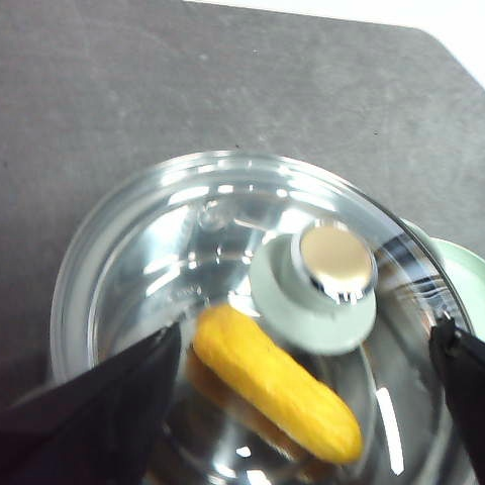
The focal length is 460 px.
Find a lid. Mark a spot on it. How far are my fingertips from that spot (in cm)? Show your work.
Where the fingertips would meet: pixel (307, 335), depth: about 13.3 cm
Lid: pixel (169, 248), depth: about 30.4 cm
Ahead = object depth - fingertip depth = 30.4 - 13.3 = 17.1 cm
Right of the fingertips: about -9.1 cm
Down from the fingertips: about -2.4 cm
Straight-line distance = sqrt(ahead^2 + right^2 + down^2) = sqrt(17.1^2 + (-9.1)^2 + (-2.4)^2) = 19.5 cm
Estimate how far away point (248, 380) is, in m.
0.287
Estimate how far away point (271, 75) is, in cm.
65.7
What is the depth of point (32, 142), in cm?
42.8
